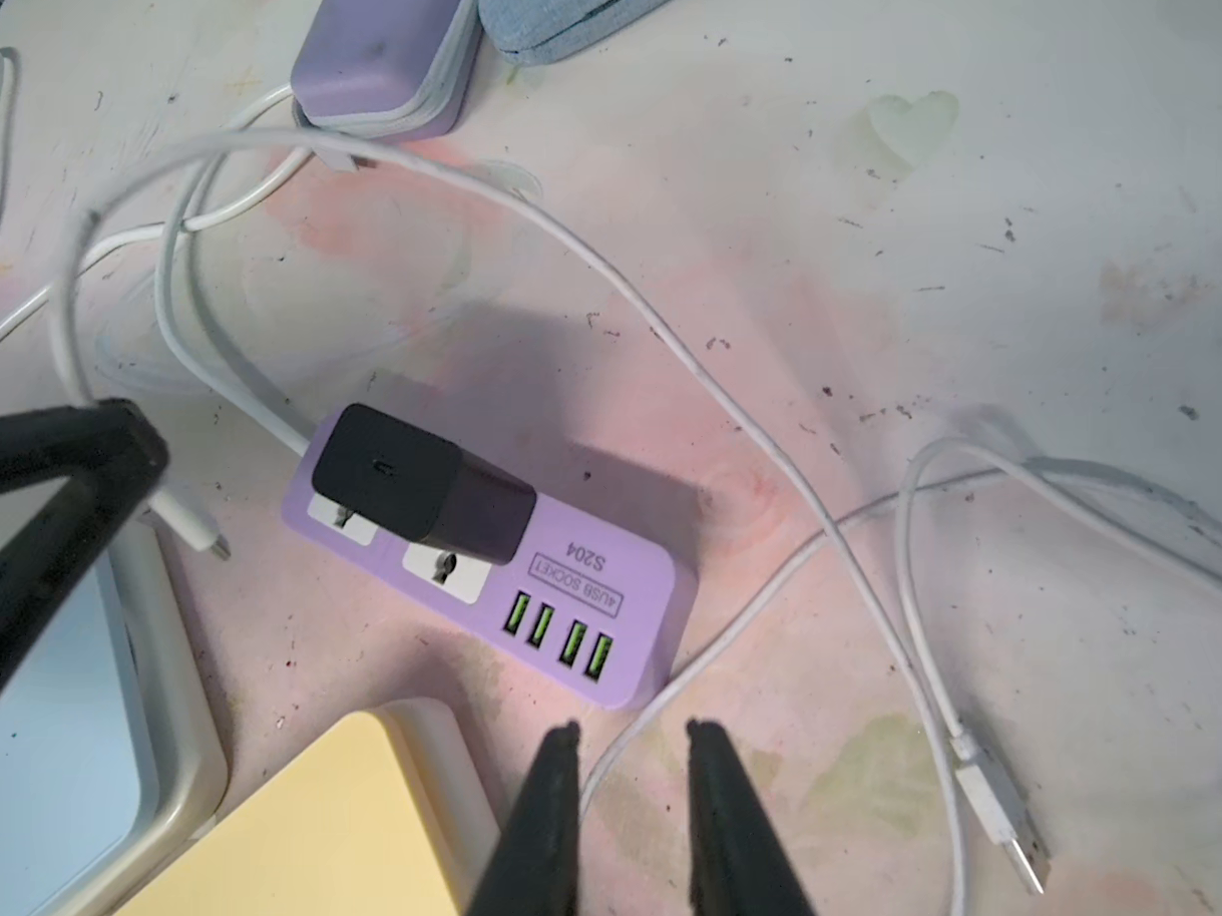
- real length of the black adapter seen at <415, 489>?
(1) 4 cm
(2) 2 cm
(3) 7 cm
(4) 13 cm
- 3
- Please tell me whether the yellow-topped scale seen at <313, 836> or the USB plug seen at <998, 827> is farther from the camera.
(1) the USB plug
(2) the yellow-topped scale
- 2
- Depth estimate for the purple power strip seen at <581, 604>, please.
(1) 12 cm
(2) 22 cm
- 2
- Distance between the yellow-topped scale seen at <313, 836> and the black adapter seen at <415, 489> please
(1) 6 cm
(2) 12 cm
- 2
- Work out how far the purple power strip seen at <581, 604> is from the USB plug seen at <998, 827>.
(1) 22 cm
(2) 13 cm
- 2
